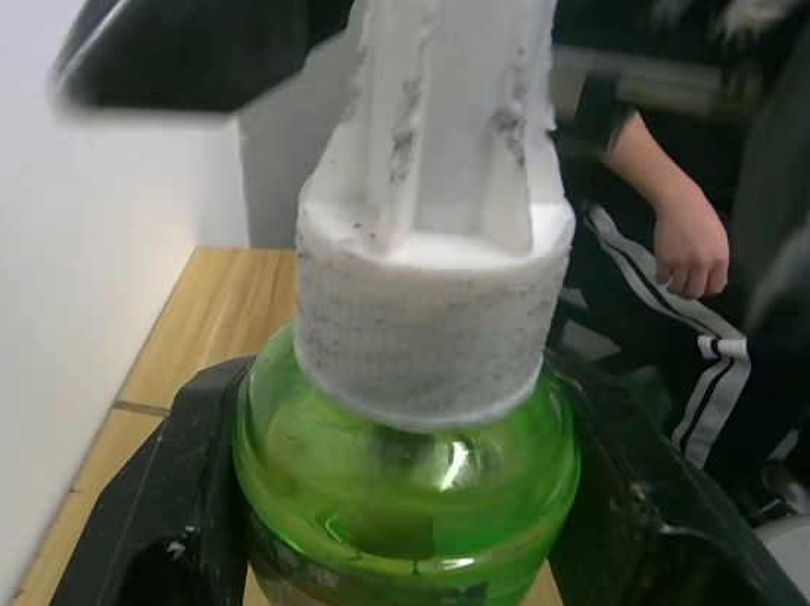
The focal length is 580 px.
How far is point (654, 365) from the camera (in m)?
0.844
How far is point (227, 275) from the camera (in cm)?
53.6
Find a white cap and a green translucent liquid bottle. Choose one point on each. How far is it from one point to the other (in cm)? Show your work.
White cap: pixel (435, 231), depth ≈ 5.3 cm
Green translucent liquid bottle: pixel (399, 544), depth ≈ 5.9 cm
Difference across the image ≈ 3.1 cm
Depth difference = 5.9 - 5.3 = 0.6 cm
Distance = √(difference across the image² + depth difference²) = √(3.1² + 0.6²) = 3.2 cm
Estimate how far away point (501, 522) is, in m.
0.060
